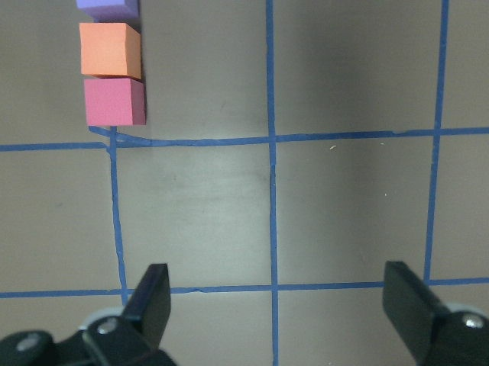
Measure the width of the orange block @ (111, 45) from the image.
7.4 cm.

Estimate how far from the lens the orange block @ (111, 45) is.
44.5 cm.

